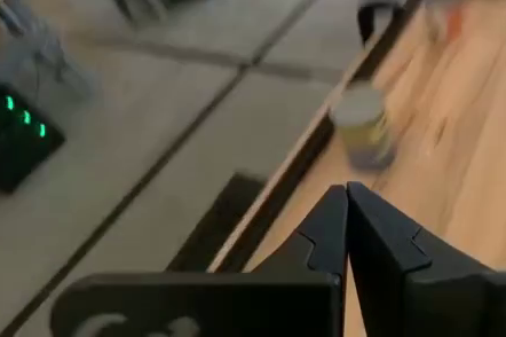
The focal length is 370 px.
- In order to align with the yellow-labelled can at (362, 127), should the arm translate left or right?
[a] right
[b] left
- a
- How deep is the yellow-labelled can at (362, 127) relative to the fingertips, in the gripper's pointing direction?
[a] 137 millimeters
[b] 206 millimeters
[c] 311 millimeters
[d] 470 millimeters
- c
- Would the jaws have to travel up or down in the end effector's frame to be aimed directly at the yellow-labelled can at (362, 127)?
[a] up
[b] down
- b
